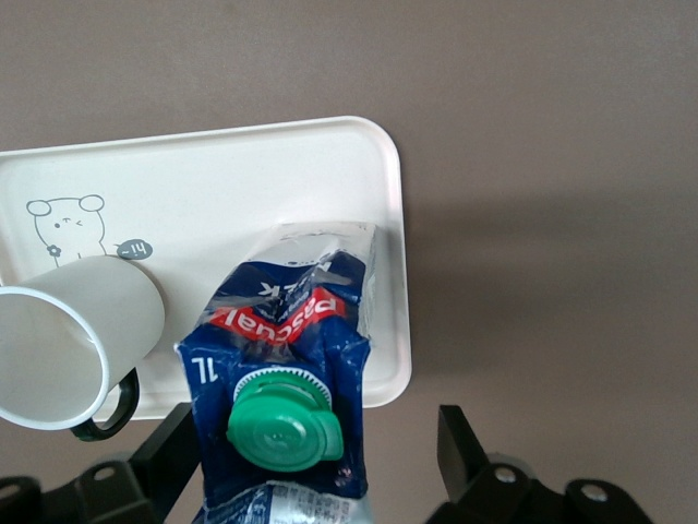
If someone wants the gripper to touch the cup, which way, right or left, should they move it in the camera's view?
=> Left
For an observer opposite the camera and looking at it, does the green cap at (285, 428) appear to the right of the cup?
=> No
